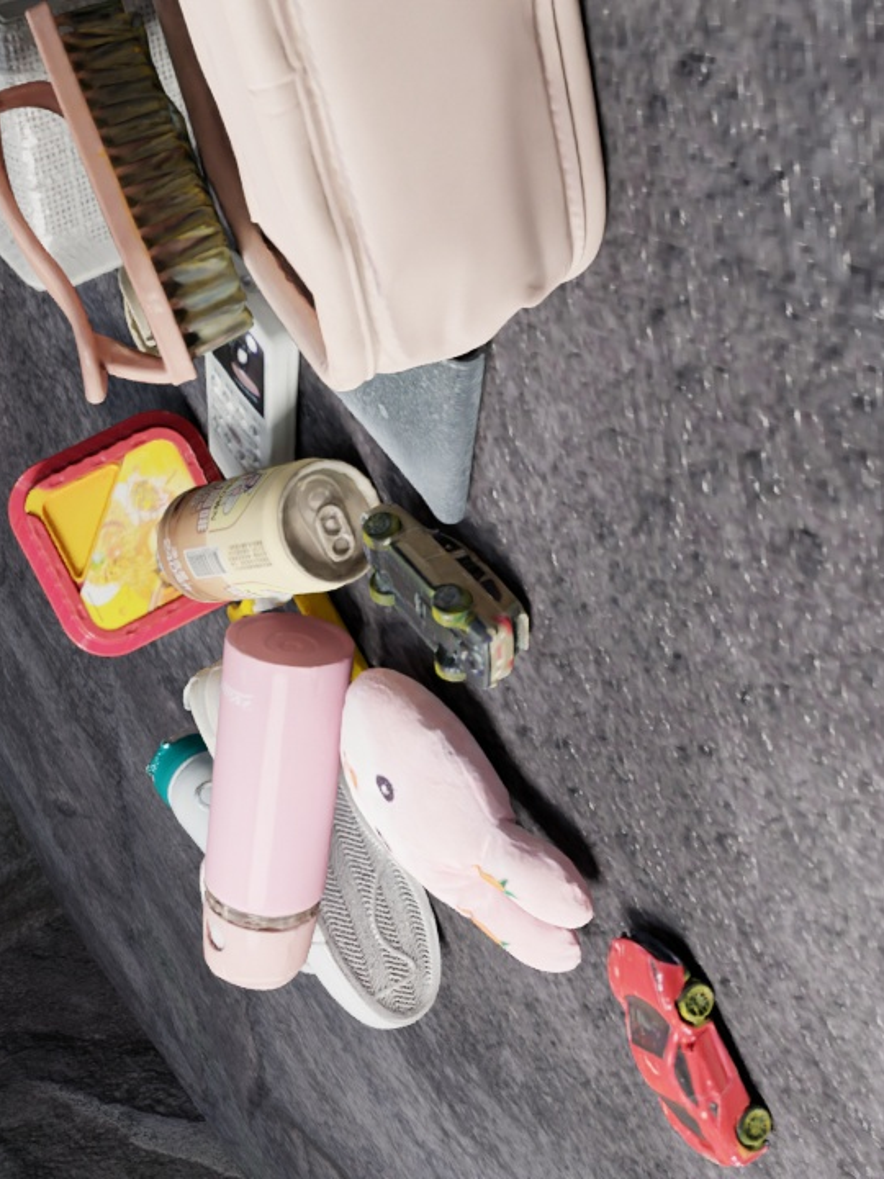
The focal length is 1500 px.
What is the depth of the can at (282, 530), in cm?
69.2
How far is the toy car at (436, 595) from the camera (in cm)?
60.6
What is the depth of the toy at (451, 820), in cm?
69.9
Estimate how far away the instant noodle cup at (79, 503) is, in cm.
86.9
